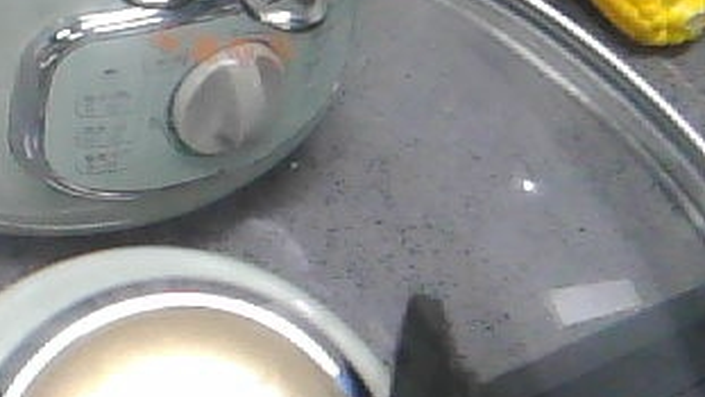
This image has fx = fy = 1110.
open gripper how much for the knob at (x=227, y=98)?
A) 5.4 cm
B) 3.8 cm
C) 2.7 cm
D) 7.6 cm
B
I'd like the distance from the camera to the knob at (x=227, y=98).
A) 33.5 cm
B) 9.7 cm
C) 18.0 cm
A
